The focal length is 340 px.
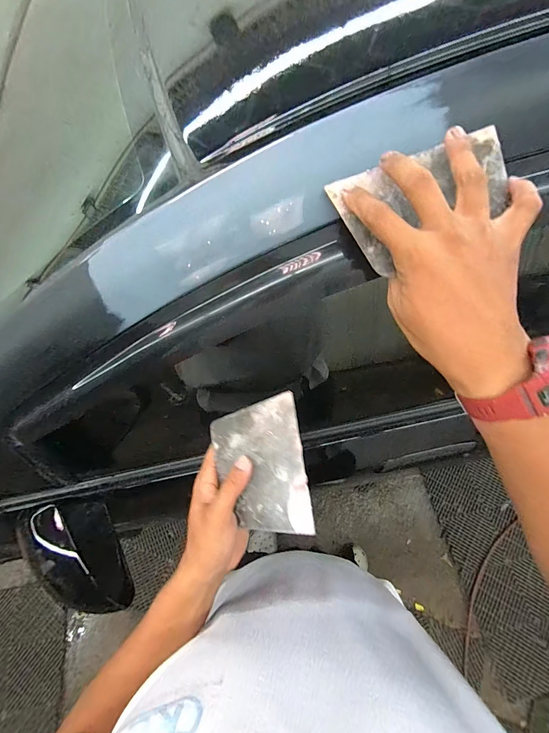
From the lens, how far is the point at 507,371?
24.6cm

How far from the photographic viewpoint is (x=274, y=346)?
0.76m

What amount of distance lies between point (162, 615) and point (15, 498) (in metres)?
0.49

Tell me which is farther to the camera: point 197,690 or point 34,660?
point 34,660

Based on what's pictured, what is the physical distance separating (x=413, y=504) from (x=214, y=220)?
145.3 cm

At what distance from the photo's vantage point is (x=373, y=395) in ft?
3.06

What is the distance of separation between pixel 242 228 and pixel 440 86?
0.665ft

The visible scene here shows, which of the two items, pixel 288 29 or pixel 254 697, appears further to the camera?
pixel 288 29

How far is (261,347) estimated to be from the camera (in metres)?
0.76

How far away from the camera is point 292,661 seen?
10.89 inches

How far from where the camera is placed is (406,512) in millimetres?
1410

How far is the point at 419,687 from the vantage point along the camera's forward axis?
0.865 ft

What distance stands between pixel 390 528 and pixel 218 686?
4.380 feet

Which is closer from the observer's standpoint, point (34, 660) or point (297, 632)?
point (297, 632)

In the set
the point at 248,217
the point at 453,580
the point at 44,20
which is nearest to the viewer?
the point at 248,217

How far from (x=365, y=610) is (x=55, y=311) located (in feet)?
1.54

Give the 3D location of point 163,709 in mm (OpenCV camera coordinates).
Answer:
(-77, 241, 242)

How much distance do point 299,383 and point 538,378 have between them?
60.2 centimetres

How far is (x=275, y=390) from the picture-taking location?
2.636 ft

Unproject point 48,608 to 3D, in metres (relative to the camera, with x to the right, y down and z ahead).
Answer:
(-0.884, 0.946, 1.373)

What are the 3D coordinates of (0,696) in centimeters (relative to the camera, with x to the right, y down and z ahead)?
(-98.9, 119.4, 127.3)

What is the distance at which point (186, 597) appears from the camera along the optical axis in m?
0.35

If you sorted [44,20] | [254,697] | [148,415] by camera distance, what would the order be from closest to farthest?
[254,697], [148,415], [44,20]
